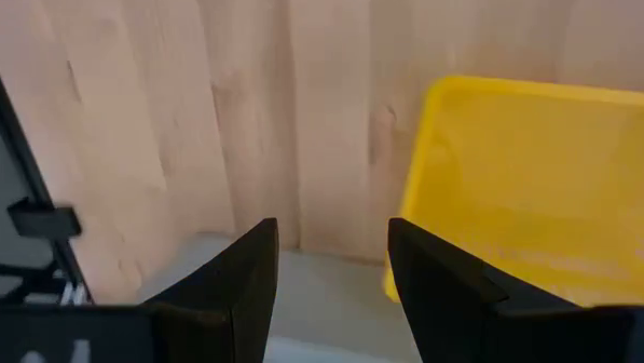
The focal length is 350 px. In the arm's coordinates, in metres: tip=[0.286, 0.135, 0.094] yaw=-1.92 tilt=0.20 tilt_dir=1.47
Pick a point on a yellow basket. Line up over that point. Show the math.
Yellow basket: at (523, 179)
Going straight down, the gripper lands at: (358, 132)
Error right in the picture ≈ 0.094 m
Error up in the picture ≈ -0.021 m
Picture right, in the arm's axes = (cos(yaw), sin(yaw)) = (cos(-1.92), sin(-1.92)) = (-0.342, -0.940)
Picture up, in the arm's axes = (-sin(yaw), cos(yaw)) = (0.940, -0.342)
Move = error right · picture right + error up · picture up = 0.094 · (-0.342, -0.940) + (-0.021) · (0.940, -0.342) = (-0.052, -0.081) m
New position = tip + move = (0.286, 0.135) + (-0.052, -0.081) = (0.234, 0.054) m
Distance to move = √((-0.052)² + (-0.081)²) = 0.096 m
Lined up before moving (within 0.02 m)? 0.096 ≥ 0.02, so no
